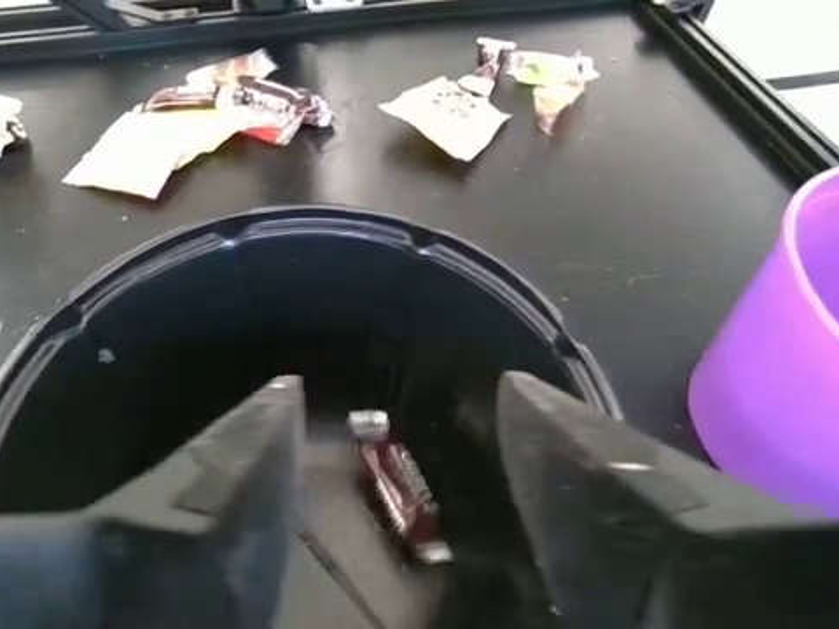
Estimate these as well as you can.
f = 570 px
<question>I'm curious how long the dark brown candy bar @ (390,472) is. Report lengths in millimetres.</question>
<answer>I'd guess 79 mm.</answer>
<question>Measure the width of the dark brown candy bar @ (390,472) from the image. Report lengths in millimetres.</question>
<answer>About 24 mm across.</answer>
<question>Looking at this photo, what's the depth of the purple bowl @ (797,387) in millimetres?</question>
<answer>221 mm.</answer>
